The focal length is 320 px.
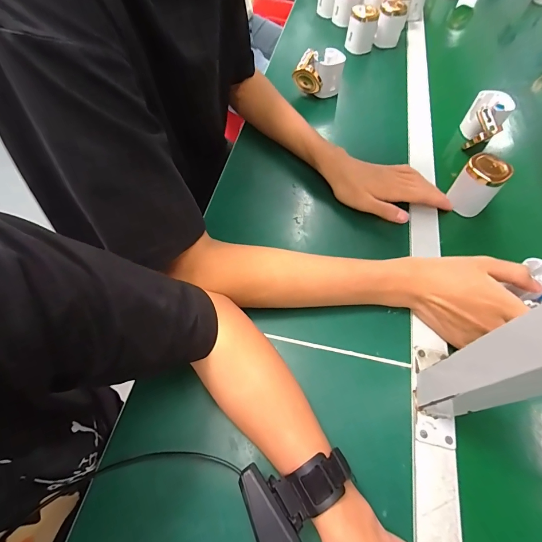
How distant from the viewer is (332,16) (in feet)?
2.65

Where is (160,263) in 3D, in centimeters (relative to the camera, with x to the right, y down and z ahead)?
(-10.6, -0.7, 30.4)

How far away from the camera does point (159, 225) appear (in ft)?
0.97

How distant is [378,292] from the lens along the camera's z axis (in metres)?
0.37

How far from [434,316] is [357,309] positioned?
0.09 metres

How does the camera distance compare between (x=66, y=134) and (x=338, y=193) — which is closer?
(x=66, y=134)

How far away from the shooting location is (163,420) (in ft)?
1.05

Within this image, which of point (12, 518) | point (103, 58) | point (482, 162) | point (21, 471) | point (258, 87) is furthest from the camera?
point (258, 87)

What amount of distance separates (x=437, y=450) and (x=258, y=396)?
0.638 ft

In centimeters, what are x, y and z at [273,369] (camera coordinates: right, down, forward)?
(0.2, 9.0, 29.3)

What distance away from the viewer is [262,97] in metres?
0.53

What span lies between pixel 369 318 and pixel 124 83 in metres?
0.34

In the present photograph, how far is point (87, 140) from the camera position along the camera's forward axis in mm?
232

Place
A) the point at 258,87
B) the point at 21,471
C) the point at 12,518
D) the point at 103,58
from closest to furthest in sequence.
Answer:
the point at 103,58, the point at 21,471, the point at 12,518, the point at 258,87

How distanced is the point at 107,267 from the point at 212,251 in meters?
0.12

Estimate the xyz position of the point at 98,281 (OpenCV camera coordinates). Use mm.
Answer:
(-116, 7, 214)

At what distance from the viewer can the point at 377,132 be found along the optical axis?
33.05 inches

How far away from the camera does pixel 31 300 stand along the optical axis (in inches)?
6.42

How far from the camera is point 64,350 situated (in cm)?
19.2

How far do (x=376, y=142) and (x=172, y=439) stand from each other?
829 mm

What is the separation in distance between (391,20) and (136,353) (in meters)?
0.87

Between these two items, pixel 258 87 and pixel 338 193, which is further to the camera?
pixel 258 87

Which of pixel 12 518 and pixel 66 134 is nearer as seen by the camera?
pixel 66 134
